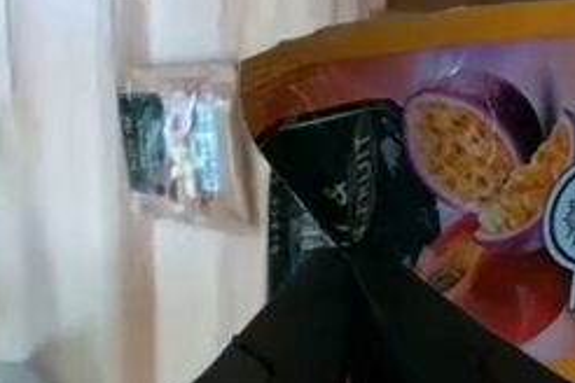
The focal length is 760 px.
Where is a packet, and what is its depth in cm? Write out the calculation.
Location: (178, 120)
Edge pixels: (174, 66), (193, 223)
Size in pixels = √((193 − 174)² + (223 − 66)²) = 158 px
Physical size ≈ 6.4 cm
Depth = focal length × physical size ÷ size in pixels = 760 × 6.4 ÷ 158 = 30.8 cm
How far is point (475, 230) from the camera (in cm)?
10.8
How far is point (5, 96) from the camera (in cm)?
42.3
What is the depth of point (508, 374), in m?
0.067
